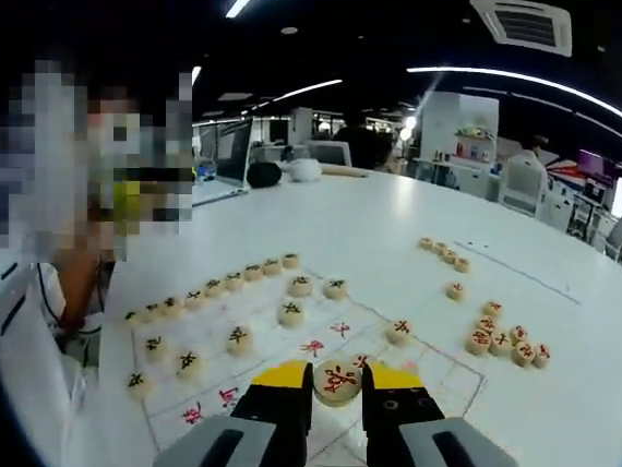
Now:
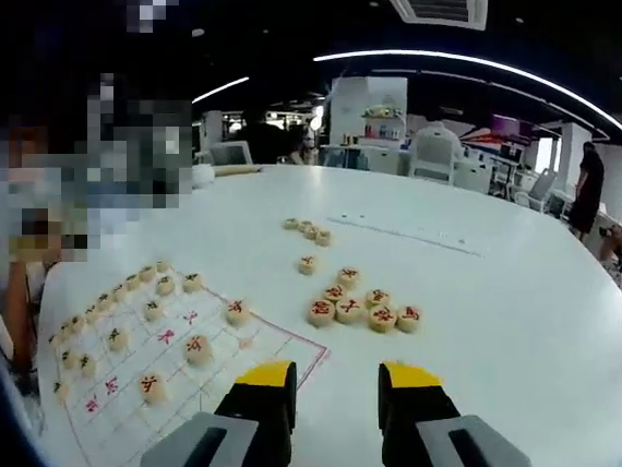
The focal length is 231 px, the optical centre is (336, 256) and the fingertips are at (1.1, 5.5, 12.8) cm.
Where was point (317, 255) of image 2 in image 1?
[462, 282]
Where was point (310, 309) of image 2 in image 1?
[470, 338]
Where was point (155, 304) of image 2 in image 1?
[296, 308]
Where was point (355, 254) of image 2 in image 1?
[494, 287]
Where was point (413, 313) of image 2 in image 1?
[544, 351]
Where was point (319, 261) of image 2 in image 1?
[465, 289]
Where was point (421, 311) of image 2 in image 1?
[550, 350]
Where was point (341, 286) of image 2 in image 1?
[491, 318]
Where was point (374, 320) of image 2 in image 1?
[521, 355]
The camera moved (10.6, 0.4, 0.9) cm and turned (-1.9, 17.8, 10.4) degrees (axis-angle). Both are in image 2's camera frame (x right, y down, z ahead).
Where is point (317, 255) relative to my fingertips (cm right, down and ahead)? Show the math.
Same point in image 1: (462, 282)
Lens distortion: too large to triangulate
Depth by eye: about 32.2 cm
Right of the camera = (x - centre x) * depth / focal length = (317 - 336) * 32.2 / 231 = -2.6 cm
Down from the camera = (y - centre y) * depth / focal length = (255 - 256) * 32.2 / 231 = -0.1 cm
Offset = (right, down, depth) - fingertips = (-2.6, -0.1, 32.2) - (1.1, 5.5, 12.8) = (-3.7, -5.6, 19.4) cm
Between the fingers? no
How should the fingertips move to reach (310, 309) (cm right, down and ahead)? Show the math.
Same point in image 1: (470, 338)
Lens distortion: too large to triangulate
Depth by eye: about 21.2 cm
Right of the camera = (x - centre x) * depth / focal length = (310 - 336) * 21.2 / 231 = -2.4 cm
Down from the camera = (y - centre y) * depth / focal length = (309 - 256) * 21.2 / 231 = 4.9 cm
Offset = (right, down, depth) - fingertips = (-2.4, 4.9, 21.2) - (1.1, 5.5, 12.8) = (-3.5, -0.6, 8.4) cm
Between the fingers? no
